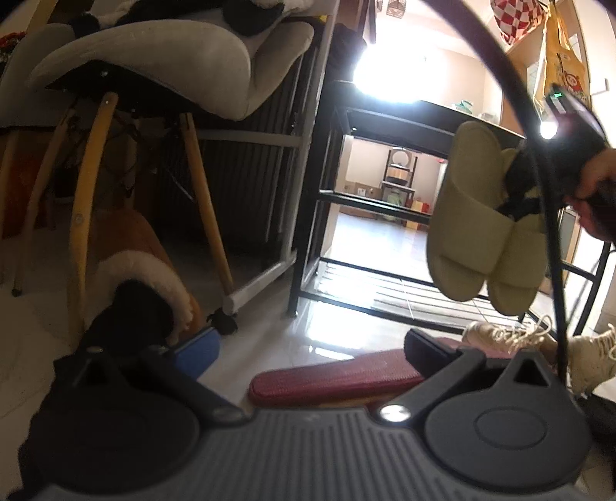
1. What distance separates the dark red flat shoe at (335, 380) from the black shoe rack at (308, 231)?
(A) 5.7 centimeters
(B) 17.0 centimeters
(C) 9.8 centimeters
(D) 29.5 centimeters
D
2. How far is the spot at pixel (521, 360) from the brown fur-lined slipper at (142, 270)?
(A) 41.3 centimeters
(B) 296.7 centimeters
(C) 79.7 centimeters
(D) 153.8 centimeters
A
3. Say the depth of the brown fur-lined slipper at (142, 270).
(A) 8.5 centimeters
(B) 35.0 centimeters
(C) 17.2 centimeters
B
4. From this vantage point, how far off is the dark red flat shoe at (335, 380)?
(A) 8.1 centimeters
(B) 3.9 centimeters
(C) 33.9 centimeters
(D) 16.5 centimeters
C
